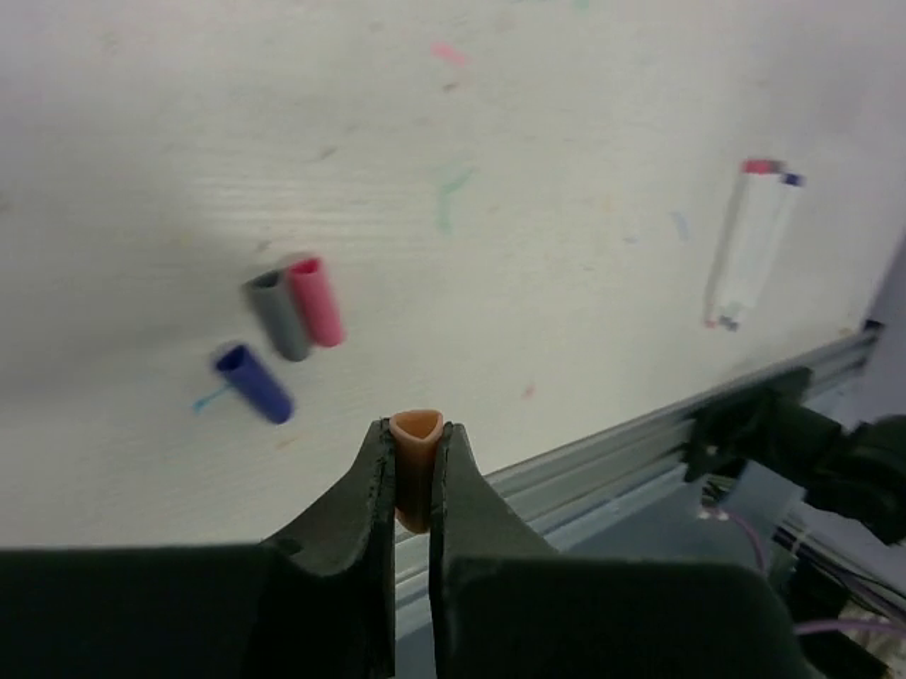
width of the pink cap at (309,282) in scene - 1.1 centimeters
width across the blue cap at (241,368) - 1.1 centimeters
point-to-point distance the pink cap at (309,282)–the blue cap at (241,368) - 3.5 centimeters
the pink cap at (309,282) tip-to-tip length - 3.1 centimeters
